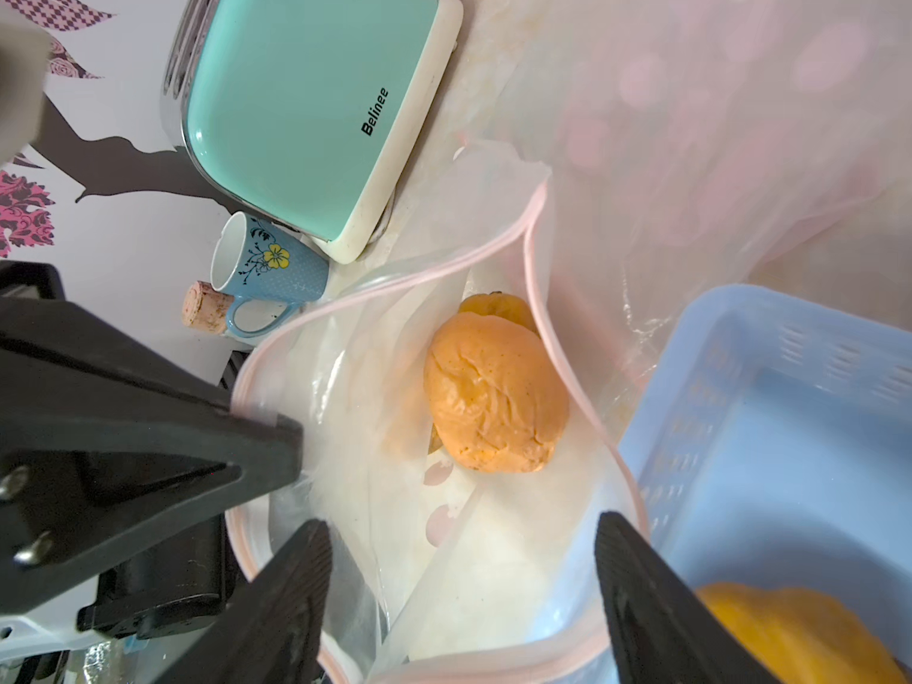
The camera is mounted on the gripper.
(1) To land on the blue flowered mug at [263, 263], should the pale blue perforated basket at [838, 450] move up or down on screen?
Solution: up
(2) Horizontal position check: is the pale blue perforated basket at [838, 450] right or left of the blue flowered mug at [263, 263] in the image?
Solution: right
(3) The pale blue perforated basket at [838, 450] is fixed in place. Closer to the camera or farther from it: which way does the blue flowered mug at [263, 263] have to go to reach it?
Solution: closer
